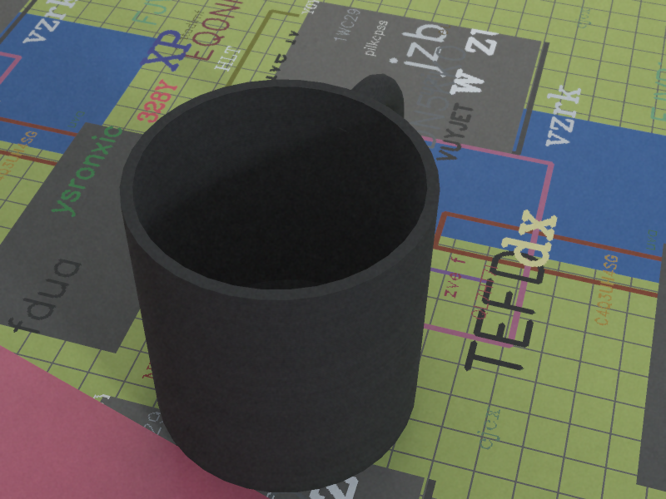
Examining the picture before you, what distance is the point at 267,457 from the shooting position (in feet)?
0.902

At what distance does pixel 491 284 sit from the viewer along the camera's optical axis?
0.339m

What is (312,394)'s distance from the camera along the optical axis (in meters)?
0.256

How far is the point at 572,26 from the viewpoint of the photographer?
0.435 metres

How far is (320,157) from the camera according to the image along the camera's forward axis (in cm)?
29.5

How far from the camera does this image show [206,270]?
1.037 feet

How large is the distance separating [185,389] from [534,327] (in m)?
0.116

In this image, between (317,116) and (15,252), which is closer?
(317,116)

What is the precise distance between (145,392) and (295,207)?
0.226 feet

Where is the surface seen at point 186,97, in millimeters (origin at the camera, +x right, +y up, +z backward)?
(-55, 57, -401)

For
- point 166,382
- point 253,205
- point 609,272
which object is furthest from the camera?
point 609,272

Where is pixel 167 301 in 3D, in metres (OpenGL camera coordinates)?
(-0.038, -0.012, -0.244)

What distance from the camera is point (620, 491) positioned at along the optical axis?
289 mm

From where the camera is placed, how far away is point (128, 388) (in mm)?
310

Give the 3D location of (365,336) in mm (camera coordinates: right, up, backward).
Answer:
(8, -20, -247)

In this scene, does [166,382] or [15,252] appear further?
[15,252]

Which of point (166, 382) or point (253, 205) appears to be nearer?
point (166, 382)

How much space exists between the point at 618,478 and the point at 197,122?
149mm

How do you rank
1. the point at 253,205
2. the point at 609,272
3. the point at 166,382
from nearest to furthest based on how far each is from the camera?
the point at 166,382 → the point at 253,205 → the point at 609,272

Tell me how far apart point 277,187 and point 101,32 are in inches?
6.36

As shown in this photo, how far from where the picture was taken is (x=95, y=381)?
12.28 inches

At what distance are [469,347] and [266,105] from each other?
3.86 inches

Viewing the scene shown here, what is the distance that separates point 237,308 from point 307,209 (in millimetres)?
83
